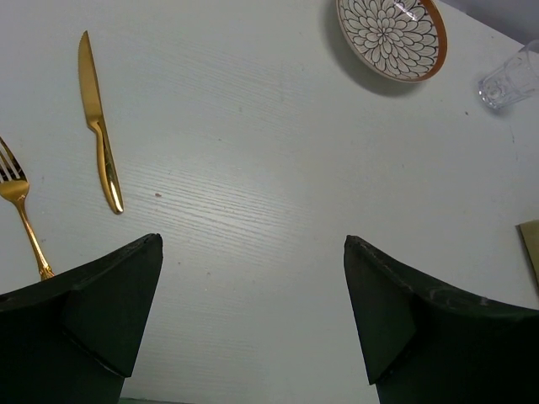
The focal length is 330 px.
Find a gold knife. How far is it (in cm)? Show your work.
Location: (87, 69)
Opposite edges: (80, 42), (115, 213)
Size in the image = sqrt((115 - 80)**2 + (213 - 42)**2) = 175 px
Physical size ~ 20.2 cm
Distance = focal length * physical size / size in the image = 330 * 20.2 / 175 = 38.1 cm
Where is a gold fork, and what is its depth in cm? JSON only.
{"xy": [13, 183], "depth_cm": 32.6}
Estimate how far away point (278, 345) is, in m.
0.38
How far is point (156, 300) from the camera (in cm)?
34.8
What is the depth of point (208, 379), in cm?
34.9
